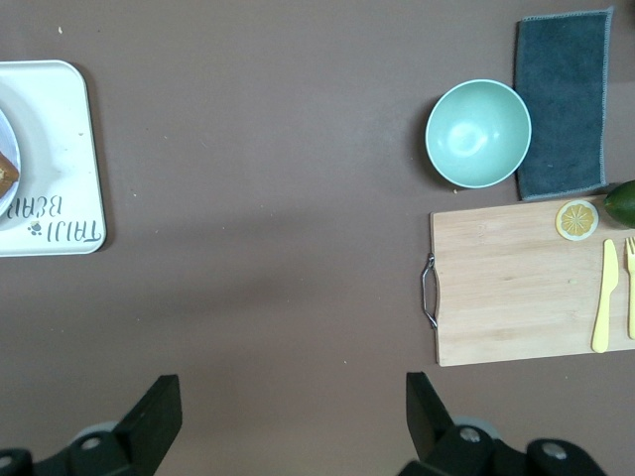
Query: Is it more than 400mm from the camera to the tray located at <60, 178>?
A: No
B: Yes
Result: B
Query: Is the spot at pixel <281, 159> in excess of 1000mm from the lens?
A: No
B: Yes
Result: A
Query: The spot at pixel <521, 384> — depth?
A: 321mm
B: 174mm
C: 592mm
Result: C
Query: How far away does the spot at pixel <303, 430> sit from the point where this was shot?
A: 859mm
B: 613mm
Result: B
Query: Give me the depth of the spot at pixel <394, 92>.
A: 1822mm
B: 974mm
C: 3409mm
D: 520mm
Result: D
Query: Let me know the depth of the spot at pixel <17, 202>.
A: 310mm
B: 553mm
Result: B
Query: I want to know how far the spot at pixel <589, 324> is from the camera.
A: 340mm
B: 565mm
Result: B
